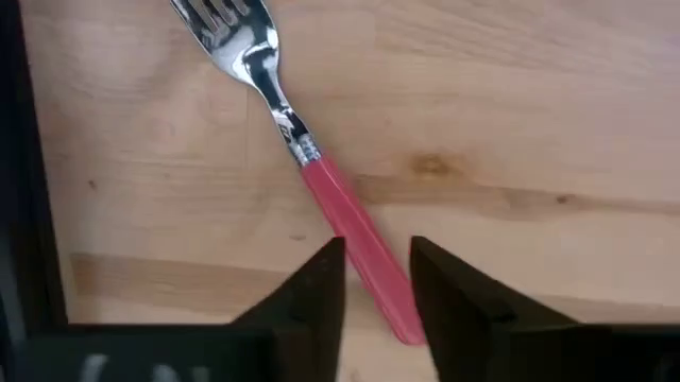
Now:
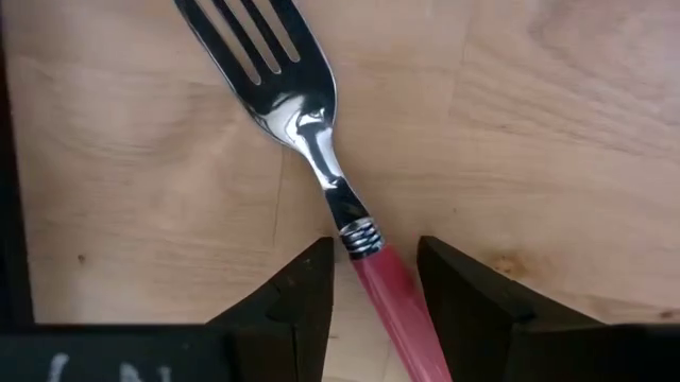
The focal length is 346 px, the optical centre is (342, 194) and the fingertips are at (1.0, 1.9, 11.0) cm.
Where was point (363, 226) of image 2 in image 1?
[305, 140]
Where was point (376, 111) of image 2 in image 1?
[311, 45]
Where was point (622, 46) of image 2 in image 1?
out of view
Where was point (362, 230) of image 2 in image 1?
[305, 144]
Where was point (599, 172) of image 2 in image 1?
[496, 83]
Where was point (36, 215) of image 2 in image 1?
[52, 149]
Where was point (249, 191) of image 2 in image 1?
[222, 117]
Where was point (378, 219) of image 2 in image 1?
[317, 134]
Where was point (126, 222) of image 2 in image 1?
[128, 150]
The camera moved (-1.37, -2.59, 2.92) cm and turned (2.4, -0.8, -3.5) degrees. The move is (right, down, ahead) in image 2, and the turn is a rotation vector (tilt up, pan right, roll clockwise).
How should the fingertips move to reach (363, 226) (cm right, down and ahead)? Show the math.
In image 1: (305, 140)
Lens distortion: small
With the camera's turn undone = (305, 140) rotated by (-2.4, 0.8, 3.5) degrees = (313, 153)
Shift in y = 153 - 226 = -73 px
Pixels from centre = 153 - 194 = -41 px
Depth = (focal length * move down - pixels from centre * move ahead) / shift = (346 * (-2.59) - (-41) * 2.92) / (-73) = (-896.14 - (-119.72)) / (-73) = -776.42 / (-73) = 10.6 cm
Right of the camera = (x - centre x) * depth / focal length = (363 - 342) * 10.6 / 346 = 0.6 cm
Down from the camera = (y - centre y) * depth / focal length = (226 - 194) * 10.6 / 346 = 1.0 cm
Offset = (right, down, depth) - fingertips = (0.6, 1.0, 10.6) - (1.0, 1.9, 11.0) = (-0.4, -0.9, -0.4) cm
Would the fingertips close on that exact spot? yes
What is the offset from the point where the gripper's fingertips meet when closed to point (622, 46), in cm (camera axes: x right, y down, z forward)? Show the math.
In image 1: out of view, so can't triangulate
Depth by eye: about 9.0 cm
Right of the camera = (x - centre x) * depth / focal length = (622 - 342) * 9.0 / 346 = 7.3 cm
Down from the camera = (y - centre y) * depth / focal length = (46 - 194) * 9.0 / 346 = -3.8 cm
Offset = (right, down, depth) - fingertips = (7.3, -3.8, 9.0) - (1.0, 1.9, 11.0) = (6.3, -5.7, -2.0) cm
Would the fingertips close on that exact spot? no
